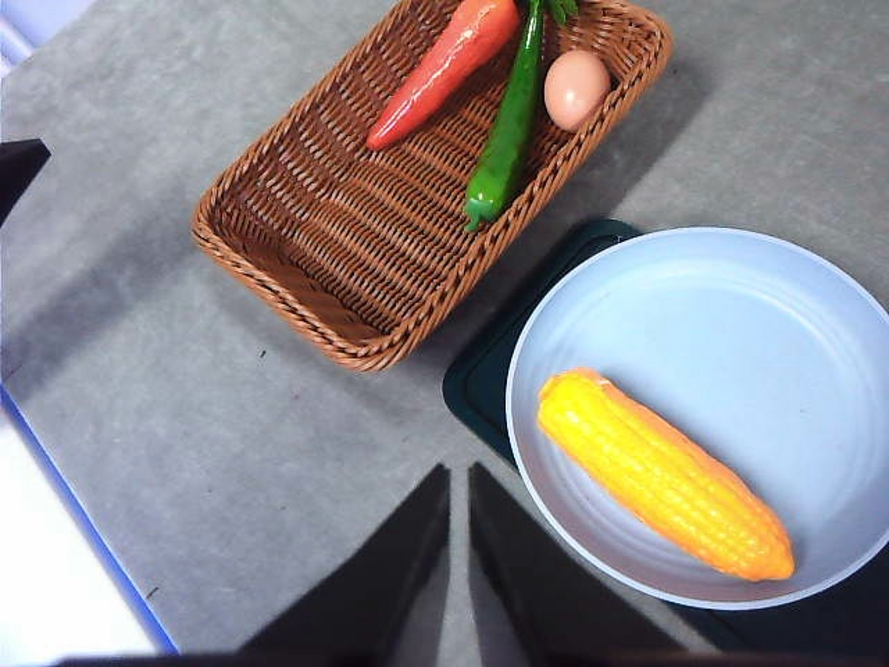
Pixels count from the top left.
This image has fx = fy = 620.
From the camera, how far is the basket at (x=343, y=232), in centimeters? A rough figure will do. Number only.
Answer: 44
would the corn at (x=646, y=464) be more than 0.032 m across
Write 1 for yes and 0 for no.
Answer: 1
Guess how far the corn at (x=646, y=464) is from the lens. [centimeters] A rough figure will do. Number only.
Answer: 29
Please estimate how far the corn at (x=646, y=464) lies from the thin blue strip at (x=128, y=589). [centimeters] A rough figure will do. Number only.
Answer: 31
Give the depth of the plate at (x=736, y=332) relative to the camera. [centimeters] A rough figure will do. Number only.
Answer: 35
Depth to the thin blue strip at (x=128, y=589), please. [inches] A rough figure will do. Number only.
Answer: 15
